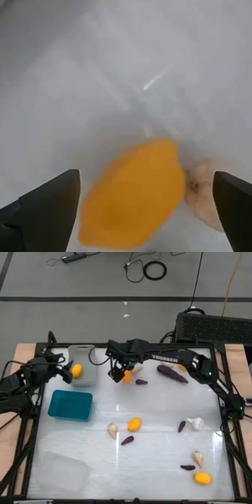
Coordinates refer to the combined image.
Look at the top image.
Measured against the claw, the cream garlic bulb at 205,198 lies right.
Aligning the claw with the orange fruit at 132,194 in the gripper frame takes 0.007 metres to the left and 0.018 metres down.
Counting only the direction the gripper points, the orange fruit at 132,194 is ahead of the jaw tips by 0.014 metres.
